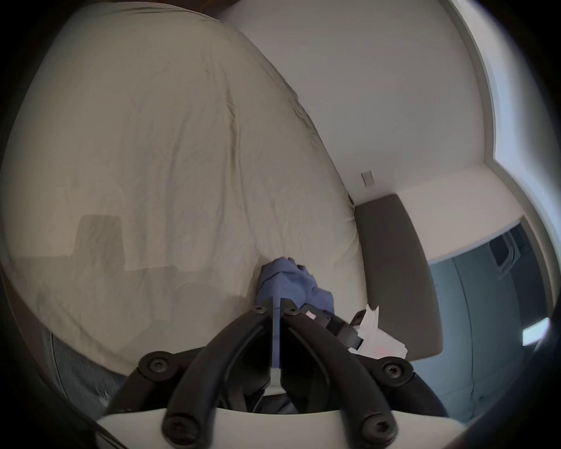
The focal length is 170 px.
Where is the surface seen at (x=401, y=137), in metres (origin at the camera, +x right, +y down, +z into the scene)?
(1.044, -0.764, 1.064)

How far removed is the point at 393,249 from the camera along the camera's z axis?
43.58 inches

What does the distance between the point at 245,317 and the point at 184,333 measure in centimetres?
10.4

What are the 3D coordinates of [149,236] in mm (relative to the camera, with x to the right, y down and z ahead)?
(-122, 11, 124)

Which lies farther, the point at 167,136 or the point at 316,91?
the point at 316,91

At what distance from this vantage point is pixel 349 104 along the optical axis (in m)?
0.991

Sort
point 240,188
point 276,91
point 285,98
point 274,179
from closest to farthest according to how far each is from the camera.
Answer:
point 240,188 → point 274,179 → point 276,91 → point 285,98

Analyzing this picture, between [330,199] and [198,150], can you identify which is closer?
[198,150]

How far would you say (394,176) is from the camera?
4.432 ft

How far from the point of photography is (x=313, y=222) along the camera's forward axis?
1.569ft

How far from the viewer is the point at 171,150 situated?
0.524ft

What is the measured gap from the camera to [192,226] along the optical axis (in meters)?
0.168

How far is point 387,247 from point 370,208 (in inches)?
19.25

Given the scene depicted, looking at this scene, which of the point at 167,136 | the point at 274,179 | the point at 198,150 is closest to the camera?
the point at 167,136

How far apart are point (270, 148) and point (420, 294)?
1.208 m

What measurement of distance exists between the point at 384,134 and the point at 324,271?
1.337 metres

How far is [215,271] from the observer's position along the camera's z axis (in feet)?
0.587

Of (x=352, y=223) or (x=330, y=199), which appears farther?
(x=352, y=223)

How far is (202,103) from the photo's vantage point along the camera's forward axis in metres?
0.216

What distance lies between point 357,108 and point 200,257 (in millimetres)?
1433

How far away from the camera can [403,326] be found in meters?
0.726

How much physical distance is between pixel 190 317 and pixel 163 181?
0.473 ft

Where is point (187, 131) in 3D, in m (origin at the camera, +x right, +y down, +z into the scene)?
(-0.129, -0.130, 0.183)
